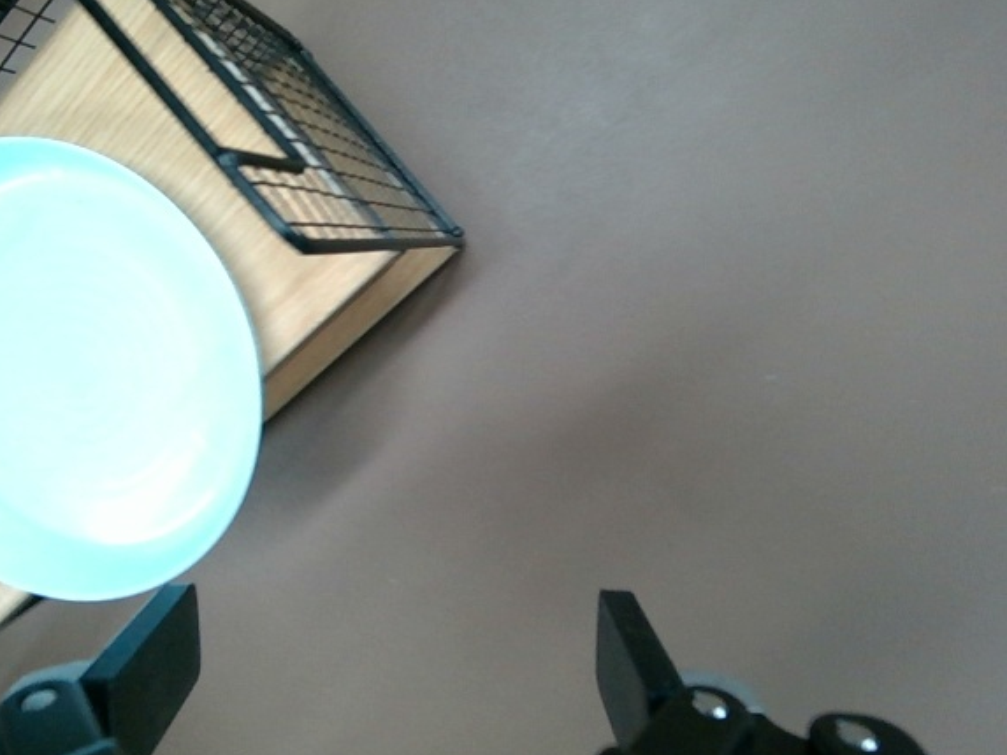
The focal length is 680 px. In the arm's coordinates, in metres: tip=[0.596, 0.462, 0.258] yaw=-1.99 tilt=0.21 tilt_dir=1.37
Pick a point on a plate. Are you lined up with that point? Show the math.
Plate: at (71, 367)
Spot straight below the gripper: (516, 385)
Error right in the picture ≈ -0.168 m
Error up in the picture ≈ 0.038 m
Picture right, in the arm's axes = (cos(yaw), sin(yaw)) = (cos(-1.99), sin(-1.99)) = (-0.407, -0.913)
Picture up, in the arm's axes = (-sin(yaw), cos(yaw)) = (0.913, -0.407)
Move = error right · picture right + error up · picture up = -0.168 · (-0.407, -0.913) + 0.038 · (0.913, -0.407) = (0.103, 0.138) m
Target = tip + move = (0.596, 0.462) + (0.103, 0.138) = (0.699, 0.600) m
Length of the move = √(0.103² + 0.138²) = 0.172 m
Lined up (within 0.02 m)? 0.172 ≥ 0.02, so no
